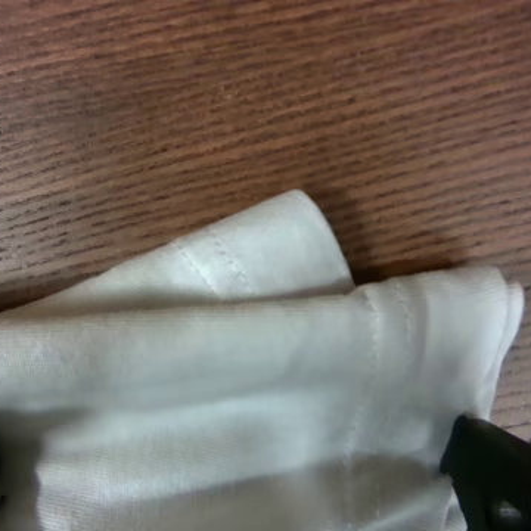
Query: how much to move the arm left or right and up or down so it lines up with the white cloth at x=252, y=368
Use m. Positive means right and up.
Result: (0.004, 0.015)
